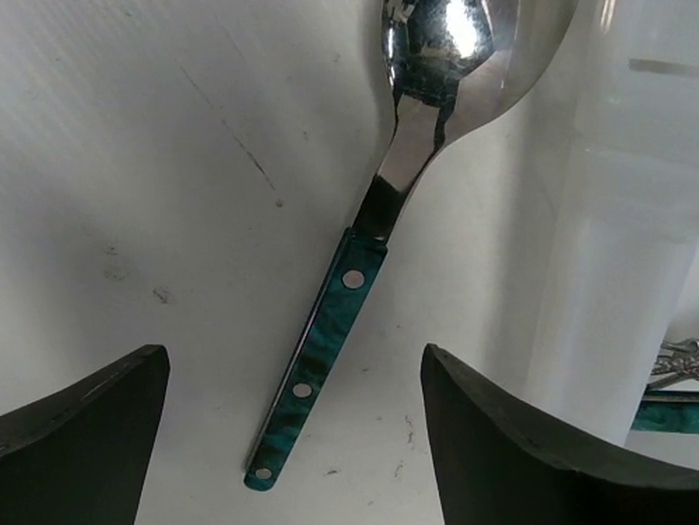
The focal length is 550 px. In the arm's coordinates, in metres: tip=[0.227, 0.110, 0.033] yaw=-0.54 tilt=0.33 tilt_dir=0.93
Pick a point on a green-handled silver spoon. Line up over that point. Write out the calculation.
Green-handled silver spoon: pixel (330, 332)
Spot straight below the gripper: (293, 305)
Error right in the picture ≈ 0.011 m
Error up in the picture ≈ -0.005 m
Picture right, in the arm's axes = (cos(yaw), sin(yaw)) = (cos(-0.54), sin(-0.54)) = (0.858, -0.514)
Picture up, in the arm's axes = (-sin(yaw), cos(yaw)) = (0.514, 0.858)
Move = error right × picture right + error up × picture up = 0.011 × (0.858, -0.514) + (-0.005) × (0.514, 0.858) = (0.007, -0.010) m
Goal = tip + move = (0.227, 0.110) + (0.007, -0.010) = (0.234, 0.100) m
Length of the move = √(0.007² + (-0.010)²) = 0.012 m
Already lined up (within 0.02 m)? 0.012 < 0.02, so yes
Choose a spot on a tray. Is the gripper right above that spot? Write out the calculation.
Tray: pixel (624, 233)
Spot straight below the gripper: (293, 305)
Error right in the picture ≈ 0.072 m
Error up in the picture ≈ 0.043 m
Picture right, in the arm's axes = (cos(yaw), sin(yaw)) = (cos(-0.54), sin(-0.54)) = (0.858, -0.514)
Picture up, in the arm's axes = (-sin(yaw), cos(yaw)) = (0.514, 0.858)
Move = error right × picture right + error up × picture up = 0.072 × (0.858, -0.514) + 0.043 × (0.514, 0.858) = (0.084, 0.000) m
Goal = tip + move = (0.227, 0.110) + (0.084, 0.000) = (0.311, 0.110) m
Length of the move = √(0.084² + 0.000²) = 0.084 m
Lined up (within 0.02 m)? 0.084 ≥ 0.02, so no
